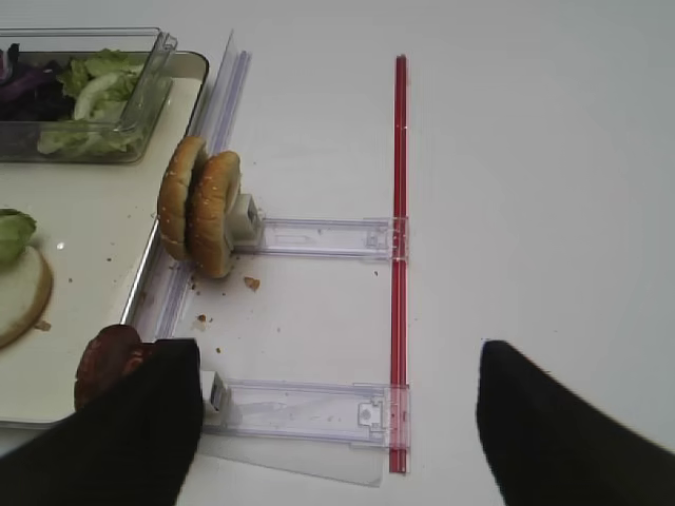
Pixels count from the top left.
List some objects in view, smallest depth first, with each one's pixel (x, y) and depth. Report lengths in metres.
red strip: [398, 458]; 0.312 m
clear plastic rail: [366, 415]; 0.327 m
green lettuce: [17, 228]; 0.386 m
clear plastic rail: [372, 239]; 0.405 m
white tray: [95, 224]; 0.422 m
clear plastic container: [105, 135]; 0.435 m
green lettuce: [101, 84]; 0.467 m
purple lettuce: [27, 93]; 0.480 m

